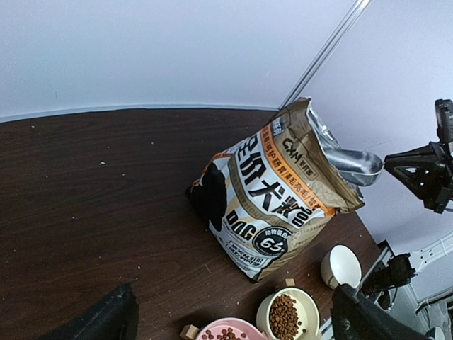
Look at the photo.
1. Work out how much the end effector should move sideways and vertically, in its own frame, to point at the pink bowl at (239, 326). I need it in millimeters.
right: 9mm, then down: 285mm
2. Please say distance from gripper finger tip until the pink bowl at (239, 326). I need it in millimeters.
323mm
